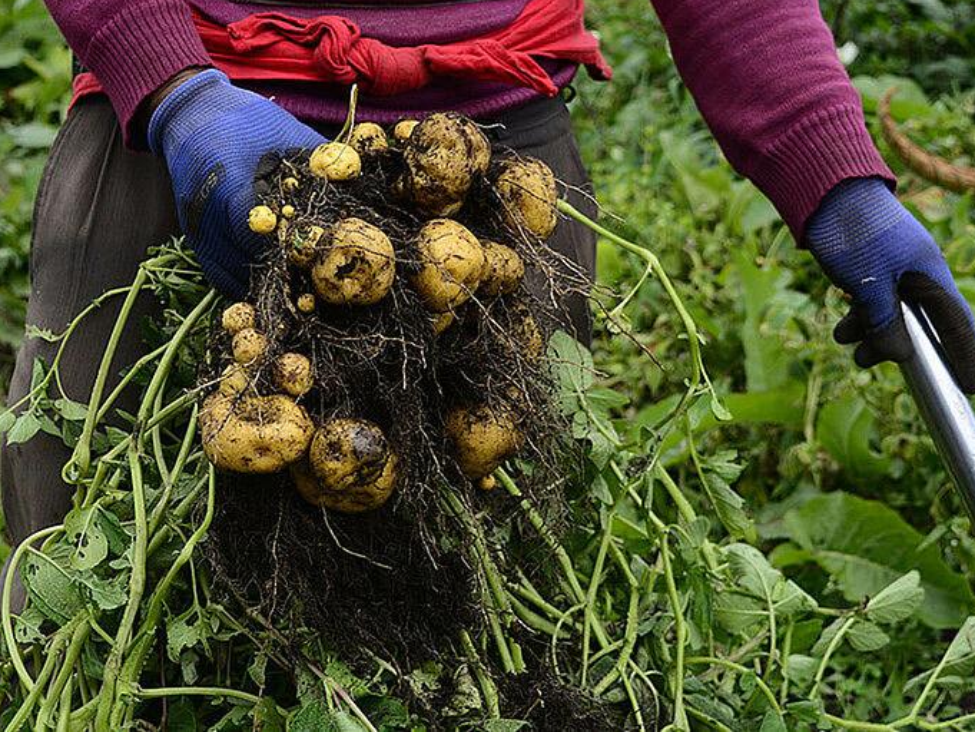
Input: Of the dark pants and the small potato at pixel (254, 433), which is a longer way from the camera?
Output: The dark pants.
Input: Distance of the potato cluster from the lens? Roughly is fine.
Output: Around 5ft.
Input: What's the camera depth reading for the blue glove at pixel (222, 168)? Roughly is fine.
Output: Around 5ft.
Input: From this vantage point, how far off is the surface at (216, 199)? Roughly is fine.
Output: Around 5ft.
